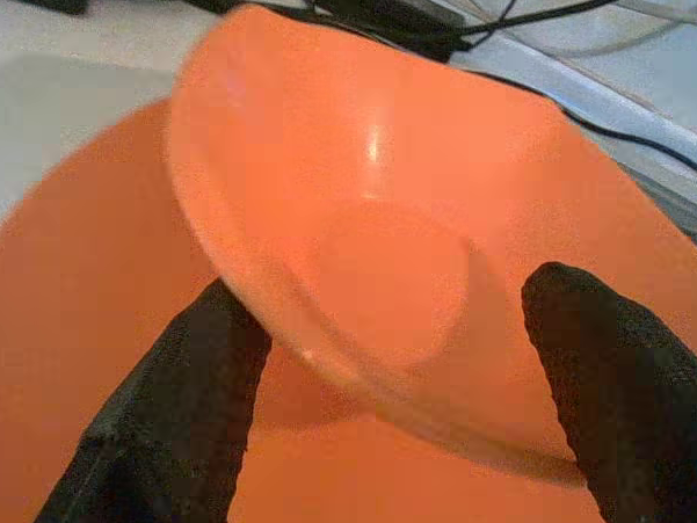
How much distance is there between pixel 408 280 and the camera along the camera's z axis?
15.7cm

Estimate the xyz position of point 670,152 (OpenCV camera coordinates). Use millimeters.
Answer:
(296, -100, 418)

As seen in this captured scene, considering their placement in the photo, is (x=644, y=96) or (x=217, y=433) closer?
(x=217, y=433)

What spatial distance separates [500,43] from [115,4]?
0.308m

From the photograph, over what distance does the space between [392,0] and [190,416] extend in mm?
408

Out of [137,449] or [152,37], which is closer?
[137,449]

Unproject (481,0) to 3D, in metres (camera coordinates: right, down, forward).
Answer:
(0.116, -0.227, 0.400)

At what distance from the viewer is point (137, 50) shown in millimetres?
263

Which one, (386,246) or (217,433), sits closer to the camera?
(217,433)

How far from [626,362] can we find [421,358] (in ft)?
0.238

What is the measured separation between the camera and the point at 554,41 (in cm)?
40.7

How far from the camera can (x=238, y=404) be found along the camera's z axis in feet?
0.235

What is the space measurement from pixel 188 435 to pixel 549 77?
45.0cm

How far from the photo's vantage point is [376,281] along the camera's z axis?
15.2cm

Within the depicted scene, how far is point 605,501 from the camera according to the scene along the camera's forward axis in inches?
2.66

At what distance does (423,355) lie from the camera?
13.8 centimetres

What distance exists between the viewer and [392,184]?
17.9 centimetres

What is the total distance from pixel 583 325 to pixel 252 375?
5.7cm

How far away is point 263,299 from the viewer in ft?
0.255

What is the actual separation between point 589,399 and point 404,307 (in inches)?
3.12

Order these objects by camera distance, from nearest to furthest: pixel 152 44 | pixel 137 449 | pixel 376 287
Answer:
pixel 137 449 < pixel 376 287 < pixel 152 44

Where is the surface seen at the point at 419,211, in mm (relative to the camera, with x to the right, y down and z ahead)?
(27, -19, 181)

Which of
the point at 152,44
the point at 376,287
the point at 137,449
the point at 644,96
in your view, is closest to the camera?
the point at 137,449
